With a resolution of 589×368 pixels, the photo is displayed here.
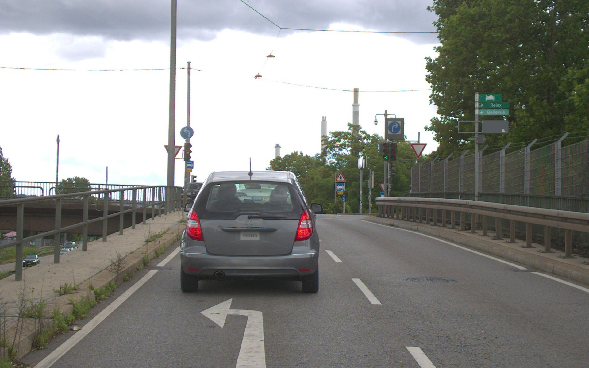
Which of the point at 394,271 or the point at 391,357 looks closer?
the point at 391,357

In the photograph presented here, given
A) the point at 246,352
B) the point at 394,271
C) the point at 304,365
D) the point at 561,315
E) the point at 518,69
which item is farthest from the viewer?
the point at 518,69

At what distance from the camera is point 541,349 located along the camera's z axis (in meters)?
9.37

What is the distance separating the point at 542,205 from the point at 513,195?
2.56m

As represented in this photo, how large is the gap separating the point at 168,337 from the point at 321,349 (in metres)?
1.47

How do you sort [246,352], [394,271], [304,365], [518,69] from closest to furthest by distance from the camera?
[304,365], [246,352], [394,271], [518,69]

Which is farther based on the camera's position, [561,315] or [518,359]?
[561,315]

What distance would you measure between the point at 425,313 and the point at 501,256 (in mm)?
9015

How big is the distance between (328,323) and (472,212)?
55.4 ft

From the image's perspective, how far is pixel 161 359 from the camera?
343 inches

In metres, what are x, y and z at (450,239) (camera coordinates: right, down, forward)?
(3.92, 1.45, 26.05)

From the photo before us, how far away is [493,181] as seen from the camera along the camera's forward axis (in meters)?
28.8

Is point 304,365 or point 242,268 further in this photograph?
point 242,268

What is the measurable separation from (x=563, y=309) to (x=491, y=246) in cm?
980

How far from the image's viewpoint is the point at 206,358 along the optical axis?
871 centimetres

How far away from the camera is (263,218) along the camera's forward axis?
12490 mm

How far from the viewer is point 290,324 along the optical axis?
419 inches

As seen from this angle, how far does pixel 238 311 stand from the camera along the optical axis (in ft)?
38.1

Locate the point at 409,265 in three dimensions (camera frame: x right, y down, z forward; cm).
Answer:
(202, 145, 1816)

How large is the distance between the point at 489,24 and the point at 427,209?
367 inches

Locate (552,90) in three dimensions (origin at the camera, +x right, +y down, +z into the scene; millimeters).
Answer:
(8274, -2851, 33431)

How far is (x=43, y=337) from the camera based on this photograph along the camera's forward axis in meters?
8.88

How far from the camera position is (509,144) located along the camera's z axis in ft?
105
